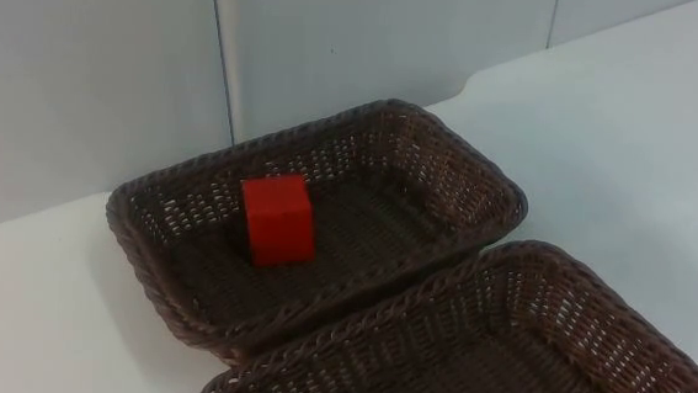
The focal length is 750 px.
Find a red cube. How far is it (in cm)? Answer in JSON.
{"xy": [278, 218], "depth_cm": 57.0}
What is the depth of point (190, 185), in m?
0.610
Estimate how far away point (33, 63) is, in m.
0.586
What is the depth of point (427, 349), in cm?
53.6
